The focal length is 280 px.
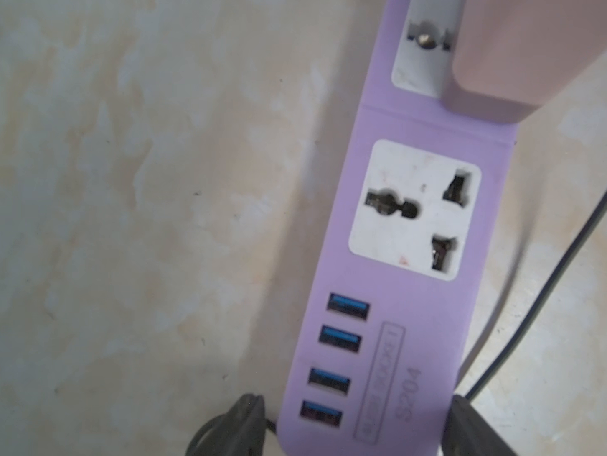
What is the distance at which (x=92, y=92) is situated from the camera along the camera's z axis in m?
0.120

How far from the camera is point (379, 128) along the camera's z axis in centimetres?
8.2

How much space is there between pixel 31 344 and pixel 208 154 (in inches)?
3.76

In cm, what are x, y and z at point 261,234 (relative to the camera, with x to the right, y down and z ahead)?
(-1.5, 0.2, 10.9)

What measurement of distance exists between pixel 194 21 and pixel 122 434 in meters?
0.150

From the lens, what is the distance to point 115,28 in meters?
0.120

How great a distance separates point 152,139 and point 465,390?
0.487 ft

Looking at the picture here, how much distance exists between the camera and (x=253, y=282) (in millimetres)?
109

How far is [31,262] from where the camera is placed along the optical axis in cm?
12.0

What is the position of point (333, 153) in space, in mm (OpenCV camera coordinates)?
(12, -26, 106)

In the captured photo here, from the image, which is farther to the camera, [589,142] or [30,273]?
[30,273]

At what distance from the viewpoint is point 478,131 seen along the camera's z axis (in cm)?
7.6

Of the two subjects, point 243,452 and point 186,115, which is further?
point 186,115

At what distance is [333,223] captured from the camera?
0.083 metres

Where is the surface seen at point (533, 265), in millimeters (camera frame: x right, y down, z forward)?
(86, 13, 95)

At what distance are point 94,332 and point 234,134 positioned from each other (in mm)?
88

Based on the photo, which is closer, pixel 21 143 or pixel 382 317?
pixel 382 317

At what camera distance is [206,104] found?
0.114 metres

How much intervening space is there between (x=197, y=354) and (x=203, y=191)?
5.8cm

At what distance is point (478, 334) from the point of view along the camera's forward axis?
0.097 m

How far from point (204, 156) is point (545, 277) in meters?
0.136
